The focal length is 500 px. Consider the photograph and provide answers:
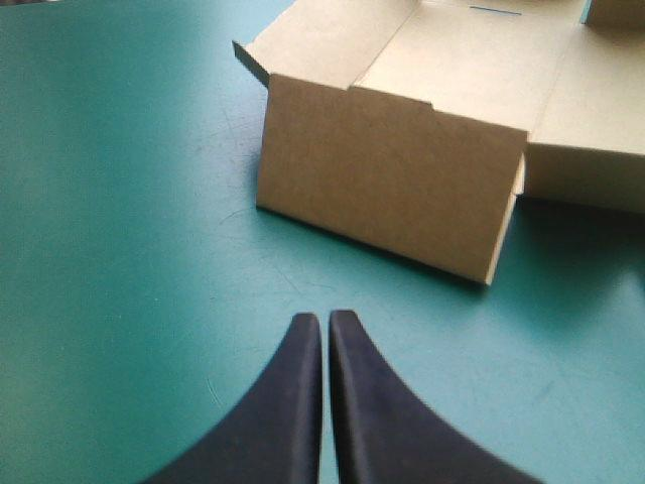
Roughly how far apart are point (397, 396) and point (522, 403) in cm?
24.1

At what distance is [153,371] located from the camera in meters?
0.290

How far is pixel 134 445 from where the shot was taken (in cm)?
26.1

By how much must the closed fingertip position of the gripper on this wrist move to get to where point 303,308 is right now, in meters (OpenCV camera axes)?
(-0.011, 0.028, 0.204)

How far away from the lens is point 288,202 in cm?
37.6

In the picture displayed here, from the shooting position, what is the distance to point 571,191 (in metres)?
0.374

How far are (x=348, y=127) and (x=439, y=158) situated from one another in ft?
0.214

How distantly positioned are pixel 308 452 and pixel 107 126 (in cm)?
45.1

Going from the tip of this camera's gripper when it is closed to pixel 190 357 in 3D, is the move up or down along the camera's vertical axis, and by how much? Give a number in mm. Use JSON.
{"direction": "down", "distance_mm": 52}

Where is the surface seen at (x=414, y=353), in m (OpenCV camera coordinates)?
(0.058, 0.083, 0.304)

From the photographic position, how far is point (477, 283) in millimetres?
345

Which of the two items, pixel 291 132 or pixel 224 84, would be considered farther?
pixel 224 84

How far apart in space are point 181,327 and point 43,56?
0.398 m

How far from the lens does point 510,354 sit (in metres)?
0.306

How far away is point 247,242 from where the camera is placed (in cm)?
36.3

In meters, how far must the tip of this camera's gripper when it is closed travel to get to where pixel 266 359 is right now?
0.188

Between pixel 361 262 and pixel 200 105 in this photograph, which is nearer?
pixel 361 262

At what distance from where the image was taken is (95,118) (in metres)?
0.468

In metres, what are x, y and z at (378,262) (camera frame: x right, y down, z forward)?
(0.043, 0.032, 0.354)

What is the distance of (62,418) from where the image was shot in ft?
0.884

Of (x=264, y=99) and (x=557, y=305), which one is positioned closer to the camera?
(x=557, y=305)

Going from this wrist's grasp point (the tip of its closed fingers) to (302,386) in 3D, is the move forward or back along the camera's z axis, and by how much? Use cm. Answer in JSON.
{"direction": "back", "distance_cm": 3.6}

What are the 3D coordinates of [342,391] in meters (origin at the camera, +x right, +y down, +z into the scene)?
(0.004, 0.030, 0.086)

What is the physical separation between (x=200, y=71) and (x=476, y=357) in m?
0.405

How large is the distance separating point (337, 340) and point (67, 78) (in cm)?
52.0
